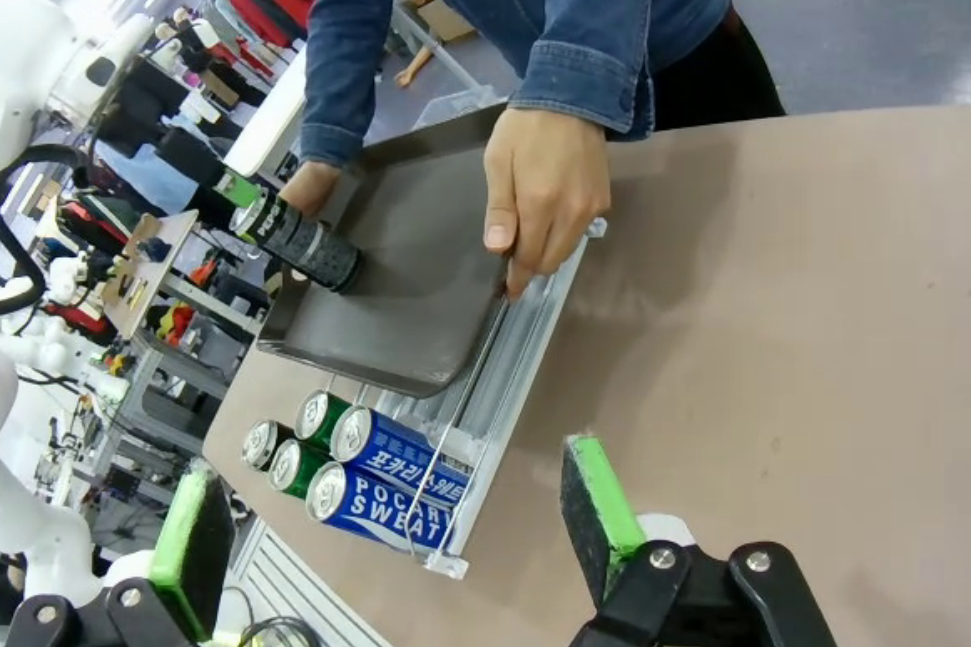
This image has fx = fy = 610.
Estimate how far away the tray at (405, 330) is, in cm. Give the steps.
Actual size ~ 30.5 cm
Opposite edges: (344, 375), (502, 107)
Size in pixels = sqrt((502 - 344)**2 + (375 - 107)**2) = 311 px
Distance = focal length * actual size / size in pixels = 610 * 30.5 / 311 = 59.8 cm
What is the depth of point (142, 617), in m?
0.085
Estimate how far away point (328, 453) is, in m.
0.554
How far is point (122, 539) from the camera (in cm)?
288.0
